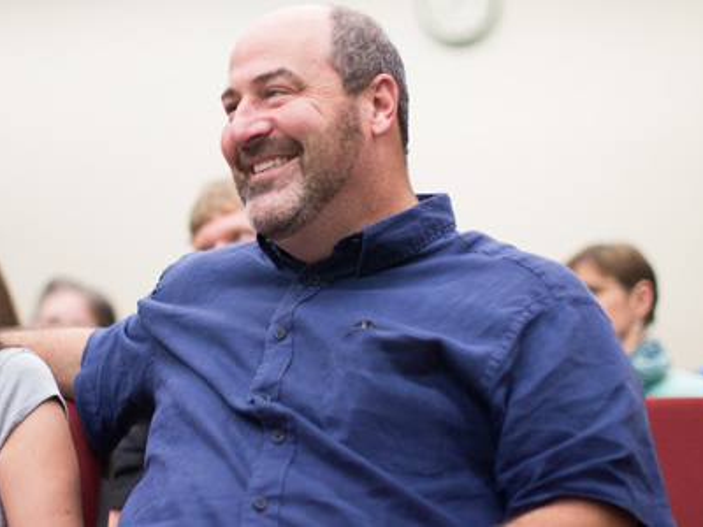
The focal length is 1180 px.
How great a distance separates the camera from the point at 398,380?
146cm

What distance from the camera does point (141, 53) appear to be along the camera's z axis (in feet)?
16.1

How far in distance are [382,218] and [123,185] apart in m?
3.43

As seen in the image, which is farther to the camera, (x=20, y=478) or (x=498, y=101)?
(x=498, y=101)

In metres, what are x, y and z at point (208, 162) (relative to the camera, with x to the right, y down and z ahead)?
(-0.60, -0.42, 4.91)

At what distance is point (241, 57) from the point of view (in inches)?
65.6

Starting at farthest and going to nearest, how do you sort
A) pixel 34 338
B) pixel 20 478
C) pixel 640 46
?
1. pixel 640 46
2. pixel 34 338
3. pixel 20 478

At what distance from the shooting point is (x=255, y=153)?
5.46 feet

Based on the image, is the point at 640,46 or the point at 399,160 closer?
the point at 399,160

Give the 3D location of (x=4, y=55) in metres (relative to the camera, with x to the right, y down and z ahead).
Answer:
(-1.46, -0.88, 4.86)

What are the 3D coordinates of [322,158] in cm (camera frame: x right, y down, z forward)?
(-4, -14, 161)

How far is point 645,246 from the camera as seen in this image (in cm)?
482

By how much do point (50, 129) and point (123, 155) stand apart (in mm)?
332

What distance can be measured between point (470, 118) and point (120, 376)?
3372 millimetres

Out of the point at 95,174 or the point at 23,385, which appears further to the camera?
the point at 95,174

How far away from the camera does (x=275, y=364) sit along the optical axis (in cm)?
152

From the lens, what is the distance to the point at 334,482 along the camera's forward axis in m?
1.43

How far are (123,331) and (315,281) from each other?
319 millimetres

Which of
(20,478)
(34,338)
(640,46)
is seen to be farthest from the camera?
(640,46)

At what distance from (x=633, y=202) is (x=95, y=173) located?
85.8 inches

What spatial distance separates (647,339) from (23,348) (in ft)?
6.43

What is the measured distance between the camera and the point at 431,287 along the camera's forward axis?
5.03 feet

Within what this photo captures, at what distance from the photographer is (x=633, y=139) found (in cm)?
481
